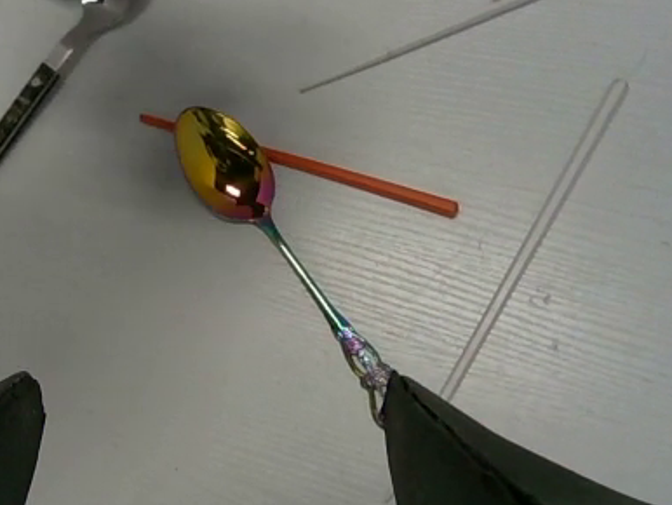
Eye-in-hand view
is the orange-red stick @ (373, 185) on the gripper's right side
yes
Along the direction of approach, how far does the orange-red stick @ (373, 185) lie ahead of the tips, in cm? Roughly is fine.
Around 19 centimetres forward.
